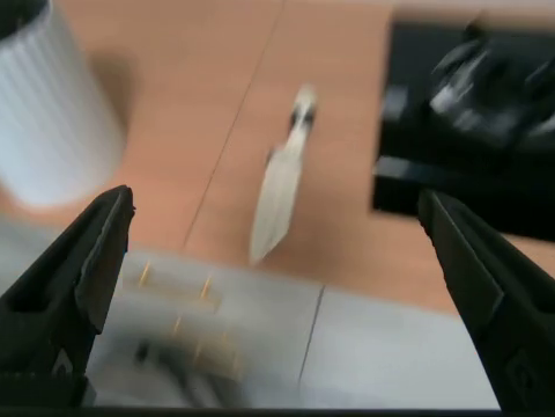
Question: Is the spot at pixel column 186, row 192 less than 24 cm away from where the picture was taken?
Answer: Nope.

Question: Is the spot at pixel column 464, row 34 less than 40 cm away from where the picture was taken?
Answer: Nope.

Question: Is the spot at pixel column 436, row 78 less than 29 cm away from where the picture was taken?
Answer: Nope.

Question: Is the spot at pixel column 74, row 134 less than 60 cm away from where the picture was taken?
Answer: Yep.

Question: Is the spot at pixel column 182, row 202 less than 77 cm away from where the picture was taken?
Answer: Yep.

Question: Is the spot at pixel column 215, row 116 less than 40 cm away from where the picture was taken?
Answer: Nope.

